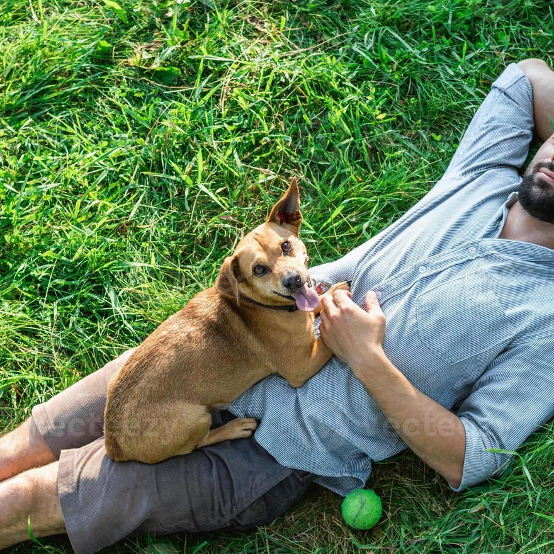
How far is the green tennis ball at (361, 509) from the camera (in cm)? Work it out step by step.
Opposite edges: (341, 509), (382, 509)
True size ≈ 21.9 cm
Size in the image = 382 - 341 = 41 px
Focal length ≈ 710 px
Depth = focal length * true size / size in the image = 710 * 21.9 / 41 = 379.2 cm
